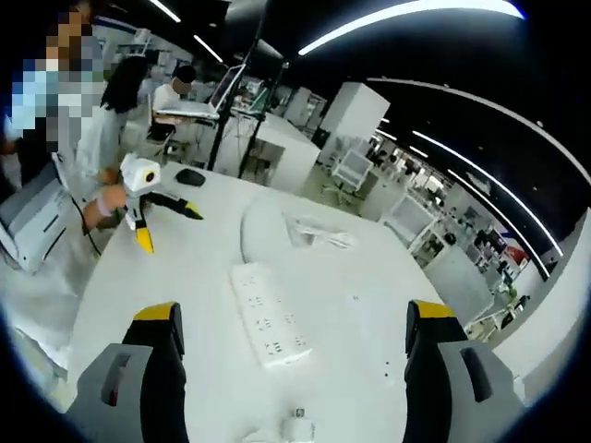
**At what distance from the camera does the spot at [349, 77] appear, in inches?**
147.1 in.

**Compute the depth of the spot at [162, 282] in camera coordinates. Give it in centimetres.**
27.4 cm.

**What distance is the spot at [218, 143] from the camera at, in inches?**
35.8 in.

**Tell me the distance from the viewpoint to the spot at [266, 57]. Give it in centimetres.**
129.6 cm.

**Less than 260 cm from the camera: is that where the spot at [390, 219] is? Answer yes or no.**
Yes.

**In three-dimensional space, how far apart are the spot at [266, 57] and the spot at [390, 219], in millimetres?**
1965 mm.

